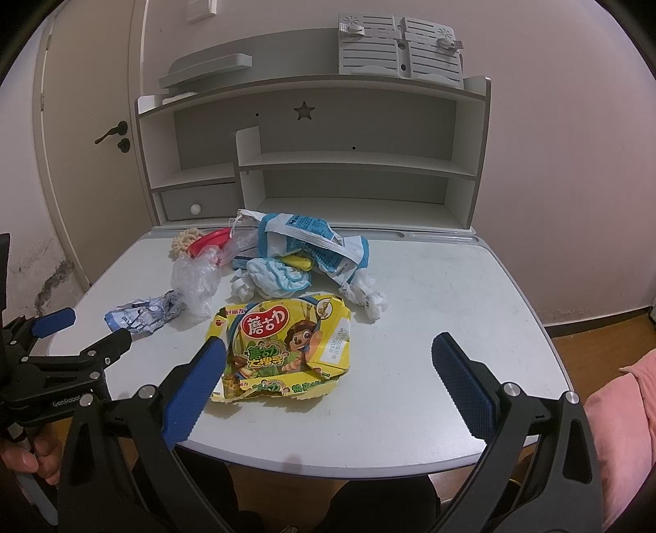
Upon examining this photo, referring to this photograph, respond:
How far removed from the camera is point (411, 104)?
0.469 metres

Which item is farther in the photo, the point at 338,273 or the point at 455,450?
the point at 338,273

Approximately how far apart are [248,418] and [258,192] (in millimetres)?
507

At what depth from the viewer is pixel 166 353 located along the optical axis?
0.789 ft

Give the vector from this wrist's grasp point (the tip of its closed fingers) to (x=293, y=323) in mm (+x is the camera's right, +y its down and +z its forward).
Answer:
(-36, 16, 111)

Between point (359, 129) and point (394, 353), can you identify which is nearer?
point (394, 353)

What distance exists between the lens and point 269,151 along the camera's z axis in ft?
1.836

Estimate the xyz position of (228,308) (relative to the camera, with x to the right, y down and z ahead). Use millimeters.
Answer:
(-95, 37, 221)

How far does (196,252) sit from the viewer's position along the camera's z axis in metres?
0.344

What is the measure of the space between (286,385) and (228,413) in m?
0.065

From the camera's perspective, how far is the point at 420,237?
0.456 m

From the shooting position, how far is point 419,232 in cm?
47.3

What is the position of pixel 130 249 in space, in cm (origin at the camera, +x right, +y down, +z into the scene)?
(-45.4, -4.5, 44.1)

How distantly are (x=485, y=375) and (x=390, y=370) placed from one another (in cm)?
17.5

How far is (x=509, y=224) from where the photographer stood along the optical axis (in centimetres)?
64.7

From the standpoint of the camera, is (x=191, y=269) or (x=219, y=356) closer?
(x=219, y=356)

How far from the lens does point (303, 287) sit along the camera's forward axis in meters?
0.320

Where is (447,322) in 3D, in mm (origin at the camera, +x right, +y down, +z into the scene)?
(146, 66, 282)

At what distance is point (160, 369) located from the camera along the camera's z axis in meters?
0.221

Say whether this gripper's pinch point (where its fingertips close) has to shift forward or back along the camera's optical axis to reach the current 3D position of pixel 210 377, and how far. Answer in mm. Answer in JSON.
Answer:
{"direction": "back", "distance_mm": 42}

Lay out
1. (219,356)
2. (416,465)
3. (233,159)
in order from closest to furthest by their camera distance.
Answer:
1. (219,356)
2. (416,465)
3. (233,159)

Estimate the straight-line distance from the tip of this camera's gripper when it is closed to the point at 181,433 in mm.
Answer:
88

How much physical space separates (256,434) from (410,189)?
602 millimetres

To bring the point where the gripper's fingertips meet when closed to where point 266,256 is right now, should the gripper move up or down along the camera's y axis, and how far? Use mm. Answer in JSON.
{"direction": "up", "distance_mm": 54}

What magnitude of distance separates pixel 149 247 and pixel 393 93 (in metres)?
0.645

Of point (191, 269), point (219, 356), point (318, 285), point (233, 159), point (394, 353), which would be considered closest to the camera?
point (219, 356)

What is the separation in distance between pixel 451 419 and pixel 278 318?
0.193 metres
